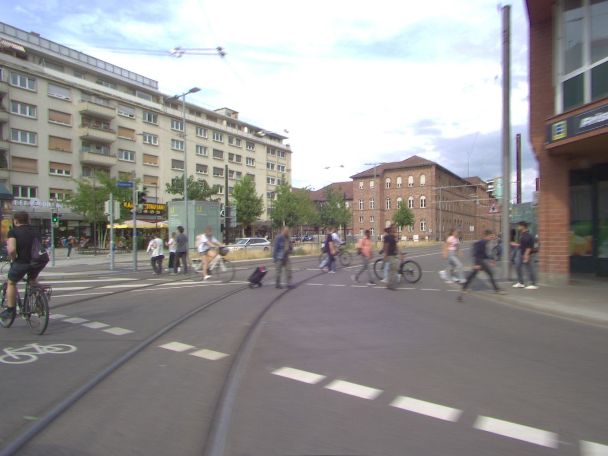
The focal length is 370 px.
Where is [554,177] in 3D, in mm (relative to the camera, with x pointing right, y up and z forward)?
(7067, 1379, 10167)

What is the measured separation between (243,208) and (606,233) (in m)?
32.2

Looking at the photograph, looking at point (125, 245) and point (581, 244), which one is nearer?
point (581, 244)

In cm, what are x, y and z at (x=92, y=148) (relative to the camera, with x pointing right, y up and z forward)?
(-2515, 906, 4623)

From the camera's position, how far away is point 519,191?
4309 cm

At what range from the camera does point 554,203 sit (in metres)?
10.2

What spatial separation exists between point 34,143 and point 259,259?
1319 inches

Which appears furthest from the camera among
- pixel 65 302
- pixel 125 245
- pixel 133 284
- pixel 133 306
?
pixel 125 245

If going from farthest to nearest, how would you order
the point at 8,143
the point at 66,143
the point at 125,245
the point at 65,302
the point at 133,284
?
the point at 66,143
the point at 8,143
the point at 125,245
the point at 133,284
the point at 65,302

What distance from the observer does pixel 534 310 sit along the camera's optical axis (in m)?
7.72

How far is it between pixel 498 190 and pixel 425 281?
3.73 m

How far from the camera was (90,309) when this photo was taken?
791 centimetres

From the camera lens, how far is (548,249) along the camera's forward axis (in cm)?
1033

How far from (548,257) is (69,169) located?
158ft

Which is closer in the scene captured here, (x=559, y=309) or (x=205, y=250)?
(x=559, y=309)

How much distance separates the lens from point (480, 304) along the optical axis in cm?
853

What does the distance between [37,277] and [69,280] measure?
8.27 meters

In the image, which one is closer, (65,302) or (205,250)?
(65,302)

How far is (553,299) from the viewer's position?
27.4ft

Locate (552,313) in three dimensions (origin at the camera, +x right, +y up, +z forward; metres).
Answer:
(5.03, -1.66, 7.26)

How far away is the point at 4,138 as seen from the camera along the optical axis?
3838 centimetres

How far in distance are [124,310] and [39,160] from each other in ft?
139

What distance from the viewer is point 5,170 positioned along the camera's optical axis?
126 feet
